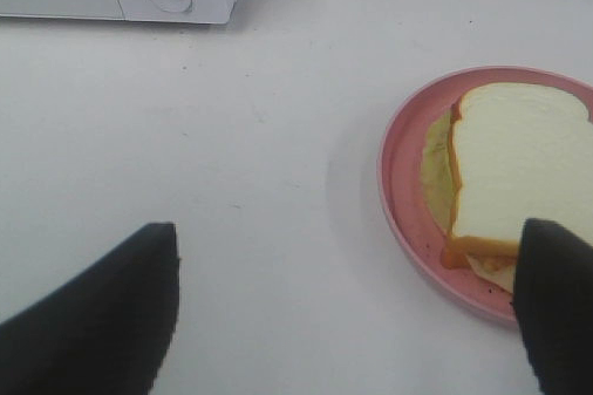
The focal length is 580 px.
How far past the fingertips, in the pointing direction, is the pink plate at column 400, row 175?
Estimated 27.3 centimeters.
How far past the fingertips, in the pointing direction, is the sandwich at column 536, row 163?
Estimated 23.8 centimeters.
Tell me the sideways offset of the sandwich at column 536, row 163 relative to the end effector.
12.7 centimeters to the right, approximately.
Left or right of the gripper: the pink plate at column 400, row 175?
right
